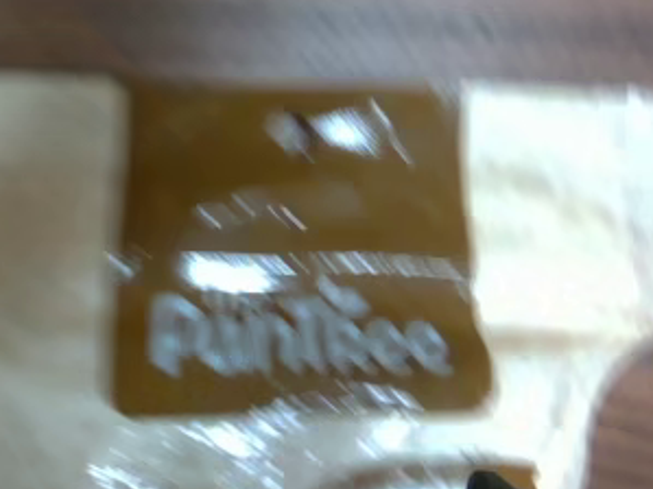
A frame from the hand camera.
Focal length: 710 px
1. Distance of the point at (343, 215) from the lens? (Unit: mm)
138
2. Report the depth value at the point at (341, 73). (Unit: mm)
146
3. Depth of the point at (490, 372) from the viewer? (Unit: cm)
13.4
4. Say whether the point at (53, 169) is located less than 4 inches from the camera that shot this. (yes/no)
No
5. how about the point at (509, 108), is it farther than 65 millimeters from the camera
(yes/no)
Yes
